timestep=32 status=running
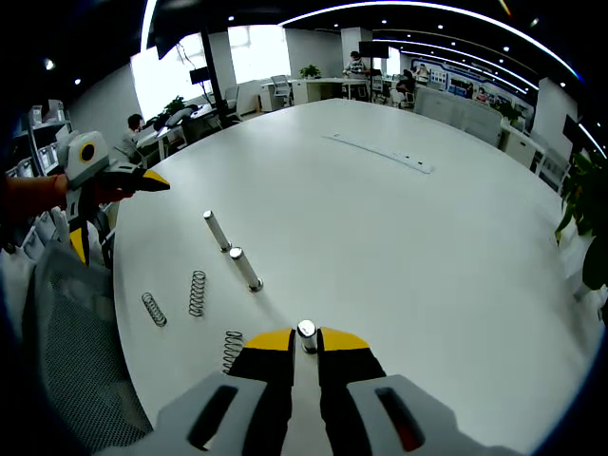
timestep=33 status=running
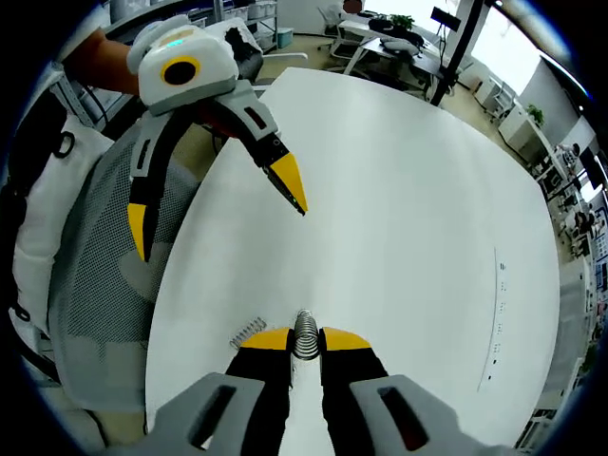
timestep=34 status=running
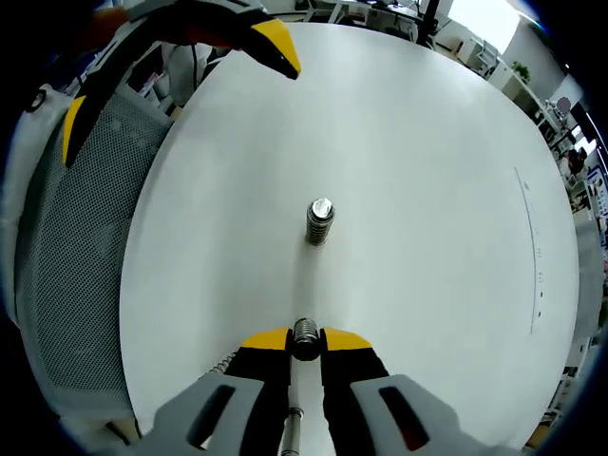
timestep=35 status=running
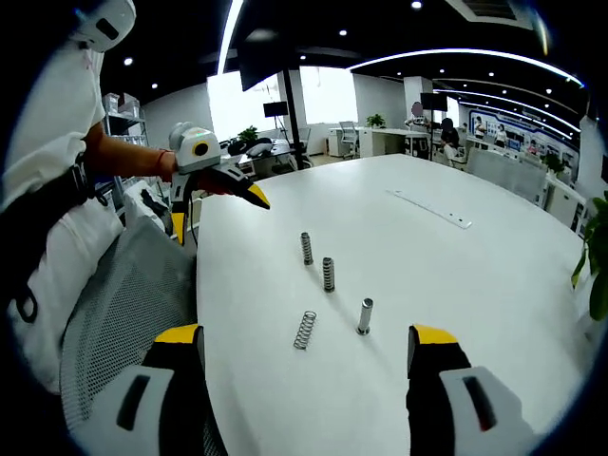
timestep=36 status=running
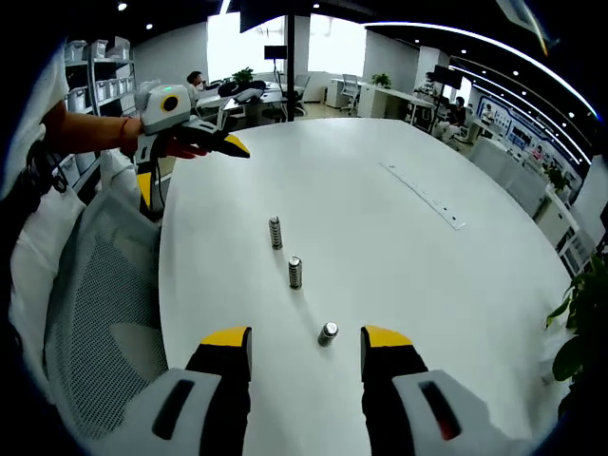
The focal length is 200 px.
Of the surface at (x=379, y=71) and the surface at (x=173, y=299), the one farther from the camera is the surface at (x=379, y=71).
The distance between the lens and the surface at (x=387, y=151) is 0.594 metres.
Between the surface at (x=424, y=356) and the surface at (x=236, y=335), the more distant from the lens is the surface at (x=424, y=356).
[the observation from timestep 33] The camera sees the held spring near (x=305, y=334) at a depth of 0.108 metres.
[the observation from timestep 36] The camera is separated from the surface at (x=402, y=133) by 0.776 metres.
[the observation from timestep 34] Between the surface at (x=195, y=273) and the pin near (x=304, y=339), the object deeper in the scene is the surface at (x=195, y=273).
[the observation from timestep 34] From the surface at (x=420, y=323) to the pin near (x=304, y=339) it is 0.114 metres.
